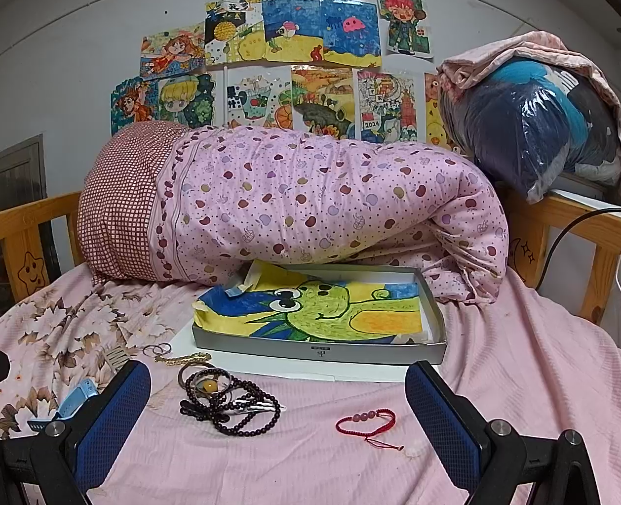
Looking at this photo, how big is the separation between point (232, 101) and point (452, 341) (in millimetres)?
1155

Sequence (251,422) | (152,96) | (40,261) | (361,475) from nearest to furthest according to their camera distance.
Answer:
(361,475), (251,422), (40,261), (152,96)

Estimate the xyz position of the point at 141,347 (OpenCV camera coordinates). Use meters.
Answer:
(-0.246, 0.138, 0.380)

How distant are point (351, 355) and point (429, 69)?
133.0 cm

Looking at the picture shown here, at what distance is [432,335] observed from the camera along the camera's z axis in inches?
16.14

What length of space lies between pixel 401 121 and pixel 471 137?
67.3 cm

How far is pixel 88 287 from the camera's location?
0.536 meters

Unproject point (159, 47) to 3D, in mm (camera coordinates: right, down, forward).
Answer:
(-622, -923, 990)

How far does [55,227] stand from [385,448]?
1.753 m

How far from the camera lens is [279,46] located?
3.453ft

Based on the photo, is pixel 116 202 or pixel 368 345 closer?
pixel 368 345

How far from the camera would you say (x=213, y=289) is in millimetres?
477

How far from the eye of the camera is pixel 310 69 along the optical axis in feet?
3.602

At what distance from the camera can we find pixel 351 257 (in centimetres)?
59.0

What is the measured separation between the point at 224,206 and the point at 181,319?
0.213 metres

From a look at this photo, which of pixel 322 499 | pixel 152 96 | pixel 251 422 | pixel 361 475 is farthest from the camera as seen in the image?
pixel 152 96

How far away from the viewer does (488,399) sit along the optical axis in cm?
26.7

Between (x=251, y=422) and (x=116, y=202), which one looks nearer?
(x=251, y=422)

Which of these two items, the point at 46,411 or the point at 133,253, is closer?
the point at 46,411

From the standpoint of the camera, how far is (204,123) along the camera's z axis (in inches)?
44.11

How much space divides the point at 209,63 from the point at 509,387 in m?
1.375

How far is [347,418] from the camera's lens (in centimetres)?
27.7

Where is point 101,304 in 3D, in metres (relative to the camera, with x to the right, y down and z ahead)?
(-0.410, 0.096, 0.490)
